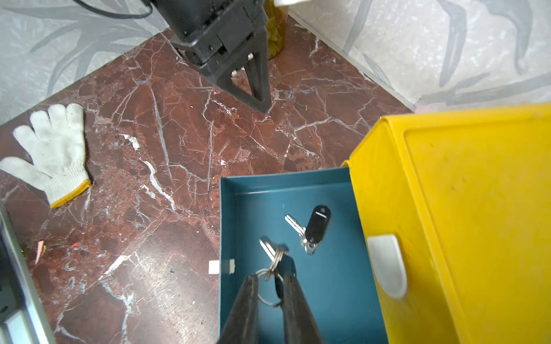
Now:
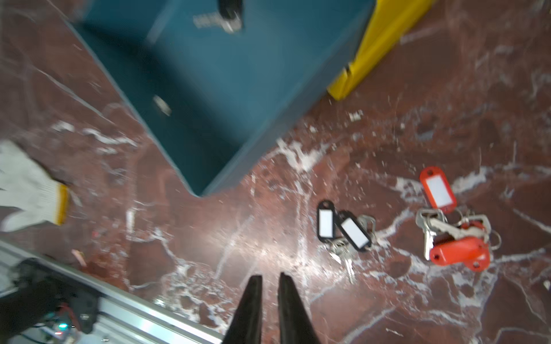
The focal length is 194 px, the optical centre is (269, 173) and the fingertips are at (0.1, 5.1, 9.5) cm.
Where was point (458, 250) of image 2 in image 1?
out of view
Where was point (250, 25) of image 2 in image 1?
[318, 256]
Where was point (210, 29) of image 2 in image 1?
[291, 231]
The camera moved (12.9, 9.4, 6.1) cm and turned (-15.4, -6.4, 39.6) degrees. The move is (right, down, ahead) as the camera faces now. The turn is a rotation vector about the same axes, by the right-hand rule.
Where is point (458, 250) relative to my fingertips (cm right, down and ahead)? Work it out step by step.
In image 1: out of view, so can't triangulate
Estimated depth ≈ 20.3 cm
Right of the camera ≈ 19.9 cm
Down from the camera ≈ 7.6 cm
From the fingertips = (right, down, depth) − fingertips = (19.9, 7.6, 20.3) − (0.1, 5.1, 9.5) = (19.8, 2.5, 10.8) cm
Would closing now pinch that exact spot? no
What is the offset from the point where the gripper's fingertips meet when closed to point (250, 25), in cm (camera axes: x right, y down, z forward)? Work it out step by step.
In image 1: (318, 256)
Lens distortion: small, but non-square pixels can throw off triangulation
Estimated depth ≈ 17.8 cm
Right of the camera ≈ -1.7 cm
Down from the camera ≈ -12.7 cm
From the fingertips = (right, down, depth) − fingertips = (-1.7, -12.7, 17.8) − (0.1, 5.1, 9.5) = (-1.8, -17.8, 8.3) cm
Would closing now pinch that exact spot? no
